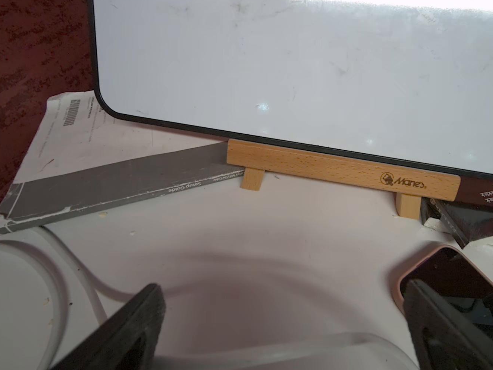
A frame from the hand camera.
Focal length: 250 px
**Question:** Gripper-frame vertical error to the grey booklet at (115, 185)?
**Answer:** down 4.2 cm

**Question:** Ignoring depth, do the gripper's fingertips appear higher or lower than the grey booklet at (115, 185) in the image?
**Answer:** lower

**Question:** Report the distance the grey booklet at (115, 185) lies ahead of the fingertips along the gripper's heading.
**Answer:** 13.0 cm

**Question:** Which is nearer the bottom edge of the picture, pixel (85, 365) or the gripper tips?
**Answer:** pixel (85, 365)

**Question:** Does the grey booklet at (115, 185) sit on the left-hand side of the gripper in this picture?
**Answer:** yes

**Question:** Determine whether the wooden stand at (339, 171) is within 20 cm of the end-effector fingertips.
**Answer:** yes

